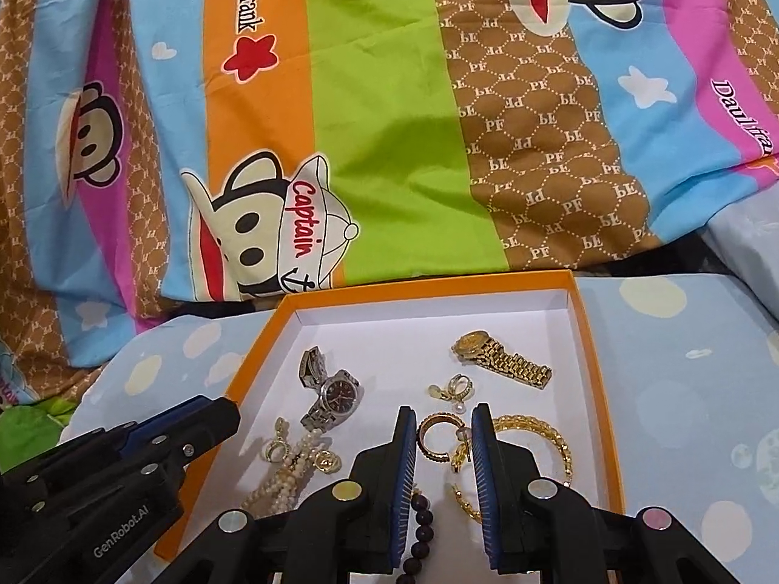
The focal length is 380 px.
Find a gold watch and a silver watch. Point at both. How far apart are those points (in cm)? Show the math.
Gold watch: at (474, 347), depth ≈ 22.0 cm
Silver watch: at (340, 393), depth ≈ 20.7 cm
Gap across the image ≈ 8.1 cm
Depth gap = 22.0 - 20.7 = 1.3 cm
Total distance = sqrt(gap across the image^2 + depth gap^2) = sqrt(8.1^2 + 1.3^2) = 8.2 cm
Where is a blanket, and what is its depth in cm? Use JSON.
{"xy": [218, 108], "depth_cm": 31.2}
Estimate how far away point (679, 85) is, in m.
0.286
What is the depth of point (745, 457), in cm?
13.6
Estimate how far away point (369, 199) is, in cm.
35.1
